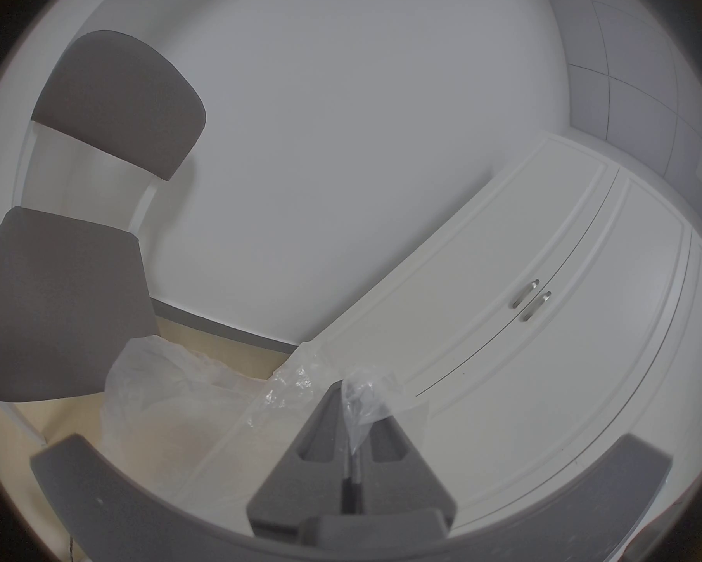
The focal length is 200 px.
the point at (x=206, y=126) depth estimate: 37.4 centimetres
est. distance the point at (x=206, y=126) to the point at (x=207, y=224): 29.7 centimetres
the point at (x=239, y=151)–the point at (x=400, y=362) distance: 77.6 centimetres
the point at (x=281, y=172) depth: 54.7 centimetres
distance from camera to the point at (x=239, y=151): 45.9 centimetres
